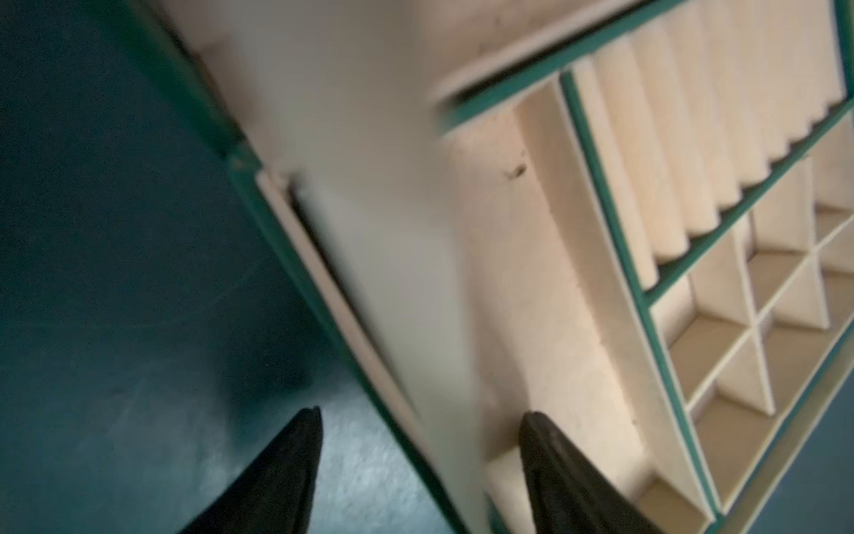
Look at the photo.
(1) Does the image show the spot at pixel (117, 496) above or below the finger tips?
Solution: Below
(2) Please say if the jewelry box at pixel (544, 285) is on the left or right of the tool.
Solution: Right
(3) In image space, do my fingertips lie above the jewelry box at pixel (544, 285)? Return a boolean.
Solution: False
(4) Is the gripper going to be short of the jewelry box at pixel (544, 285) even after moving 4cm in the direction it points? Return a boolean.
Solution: False
